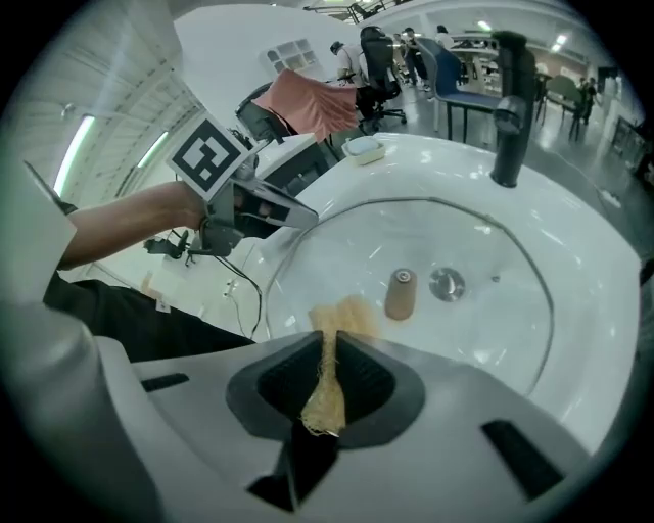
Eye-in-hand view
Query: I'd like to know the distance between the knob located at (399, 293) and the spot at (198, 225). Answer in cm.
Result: 25.0 cm
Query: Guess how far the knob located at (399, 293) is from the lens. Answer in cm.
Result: 16.0 cm
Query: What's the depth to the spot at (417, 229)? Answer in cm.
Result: 25.6 cm
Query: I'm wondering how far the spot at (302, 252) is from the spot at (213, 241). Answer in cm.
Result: 12.2 cm
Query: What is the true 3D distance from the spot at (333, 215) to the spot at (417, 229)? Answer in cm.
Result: 15.4 cm
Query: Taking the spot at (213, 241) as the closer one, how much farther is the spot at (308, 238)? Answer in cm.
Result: 6.8 cm
